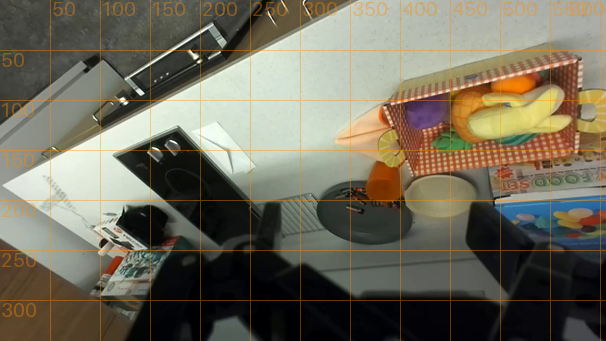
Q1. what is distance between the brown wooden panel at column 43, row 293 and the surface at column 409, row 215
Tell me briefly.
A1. Approximately 787 mm.

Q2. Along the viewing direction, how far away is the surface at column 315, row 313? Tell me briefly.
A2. 81 mm from the camera.

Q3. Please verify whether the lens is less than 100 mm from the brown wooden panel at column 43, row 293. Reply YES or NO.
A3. NO

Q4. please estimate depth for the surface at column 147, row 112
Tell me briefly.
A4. Depth: 883 mm.

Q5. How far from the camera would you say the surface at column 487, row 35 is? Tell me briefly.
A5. The camera is 562 mm from the surface at column 487, row 35.

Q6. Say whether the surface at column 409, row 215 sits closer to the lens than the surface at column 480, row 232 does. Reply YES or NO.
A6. NO

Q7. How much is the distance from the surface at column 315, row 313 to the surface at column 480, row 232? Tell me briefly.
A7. Roughly 98 mm in a straight line.

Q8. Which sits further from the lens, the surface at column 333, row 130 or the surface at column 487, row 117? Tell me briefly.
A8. The surface at column 333, row 130 is the farther one.

